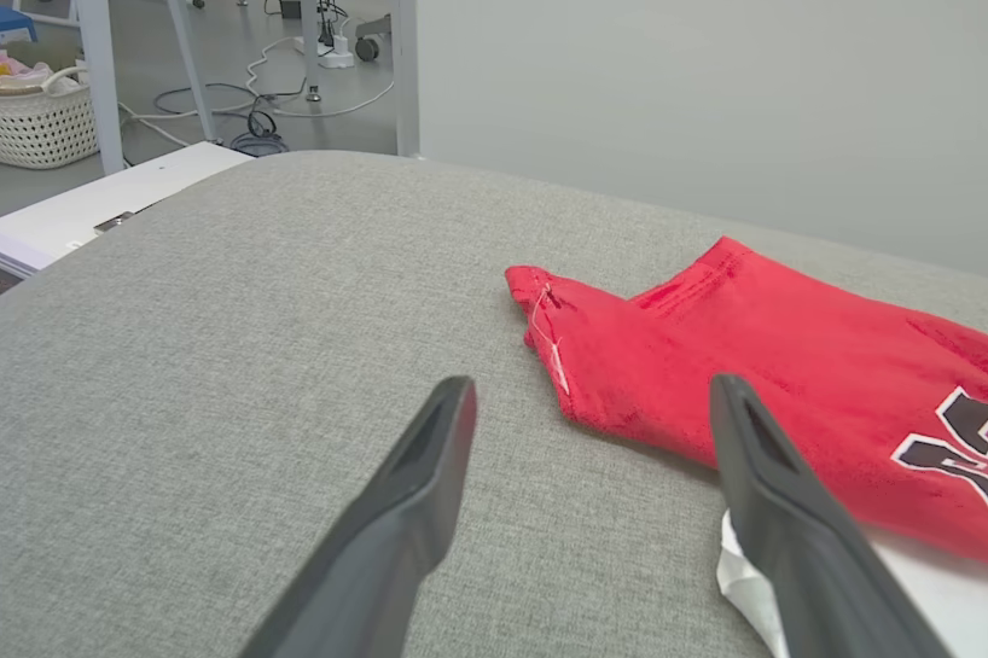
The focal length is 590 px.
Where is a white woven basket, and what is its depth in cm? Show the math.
Position in the image: (28, 128)
Endpoints: (6, 89), (23, 167)
Size in the image = sqrt((23 - 6)**2 + (167 - 89)**2) = 80 px
Actual size ~ 13.1 cm
Distance from the camera = focal length * actual size / size in the image = 590 * 13.1 / 80 = 96.6 cm
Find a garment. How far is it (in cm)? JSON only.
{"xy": [913, 402], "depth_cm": 24.2}
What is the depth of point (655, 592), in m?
0.189
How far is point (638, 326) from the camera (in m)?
0.252
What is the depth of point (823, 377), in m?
0.247
